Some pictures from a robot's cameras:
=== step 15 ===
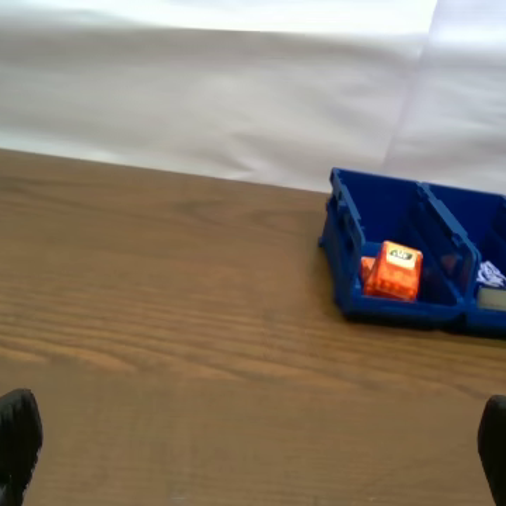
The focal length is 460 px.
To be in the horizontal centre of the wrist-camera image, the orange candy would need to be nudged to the left.
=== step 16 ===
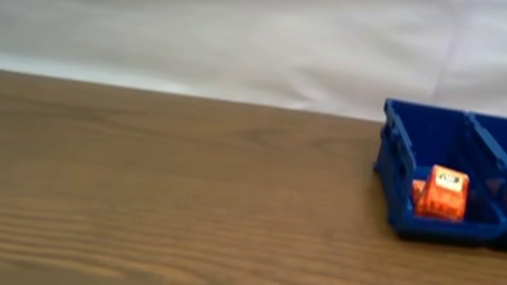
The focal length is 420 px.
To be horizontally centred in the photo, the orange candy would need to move left.
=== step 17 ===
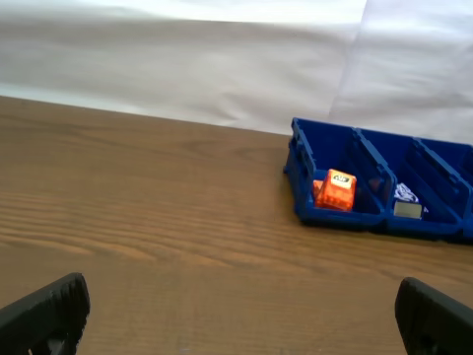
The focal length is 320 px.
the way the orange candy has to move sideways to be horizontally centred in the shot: left.
